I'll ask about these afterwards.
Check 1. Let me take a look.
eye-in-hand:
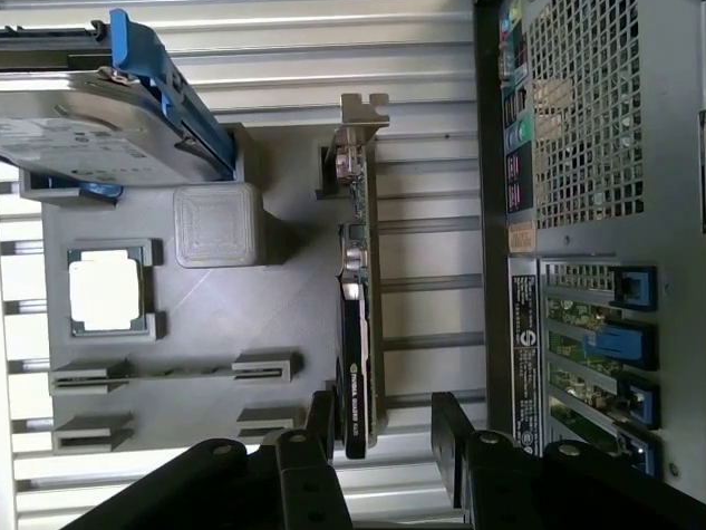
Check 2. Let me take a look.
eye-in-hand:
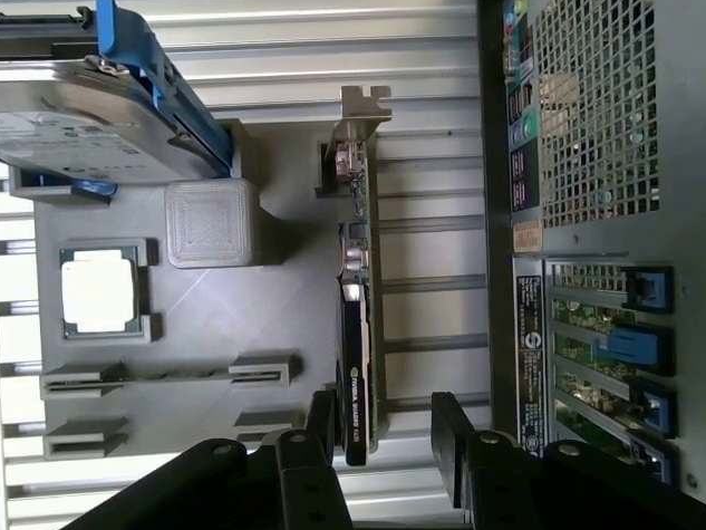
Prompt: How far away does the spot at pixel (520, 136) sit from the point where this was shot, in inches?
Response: Depth: 9.9 inches.

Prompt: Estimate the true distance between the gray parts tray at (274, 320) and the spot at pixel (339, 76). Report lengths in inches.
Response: 6.4 inches

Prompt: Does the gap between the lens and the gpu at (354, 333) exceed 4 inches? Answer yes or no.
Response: yes

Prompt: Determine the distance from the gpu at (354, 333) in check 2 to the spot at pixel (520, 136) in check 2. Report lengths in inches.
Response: Estimated: 5.8 inches.

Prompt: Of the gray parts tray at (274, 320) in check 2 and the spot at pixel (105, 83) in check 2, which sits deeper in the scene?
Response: The gray parts tray at (274, 320) in check 2, by depth.

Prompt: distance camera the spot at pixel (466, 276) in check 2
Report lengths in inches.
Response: 11.3 inches from the camera.

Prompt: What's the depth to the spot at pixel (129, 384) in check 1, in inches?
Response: The camera is 11.2 inches from the spot at pixel (129, 384) in check 1.

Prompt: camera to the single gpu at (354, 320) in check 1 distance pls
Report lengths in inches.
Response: Close to 8.4 inches.

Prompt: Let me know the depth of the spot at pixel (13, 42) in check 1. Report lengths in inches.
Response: I'd say 5.4 inches.

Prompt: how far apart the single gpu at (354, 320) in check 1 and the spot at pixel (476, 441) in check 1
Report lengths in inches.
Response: 4.3 inches or so.

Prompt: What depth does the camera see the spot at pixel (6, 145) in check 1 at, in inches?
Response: Estimated at 7.5 inches.

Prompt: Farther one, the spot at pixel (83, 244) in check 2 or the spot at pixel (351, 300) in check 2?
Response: Probably the spot at pixel (83, 244) in check 2.

